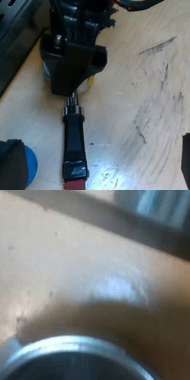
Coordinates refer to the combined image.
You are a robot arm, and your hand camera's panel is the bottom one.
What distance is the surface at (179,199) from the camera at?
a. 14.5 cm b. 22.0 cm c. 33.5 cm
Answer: a
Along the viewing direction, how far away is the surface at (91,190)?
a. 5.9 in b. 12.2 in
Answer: a
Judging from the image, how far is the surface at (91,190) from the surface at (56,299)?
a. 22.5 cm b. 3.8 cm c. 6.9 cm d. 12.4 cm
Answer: b
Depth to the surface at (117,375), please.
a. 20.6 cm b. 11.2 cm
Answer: b
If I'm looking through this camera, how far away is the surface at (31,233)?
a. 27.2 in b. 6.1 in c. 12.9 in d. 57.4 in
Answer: b
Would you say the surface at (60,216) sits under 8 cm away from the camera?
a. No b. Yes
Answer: a
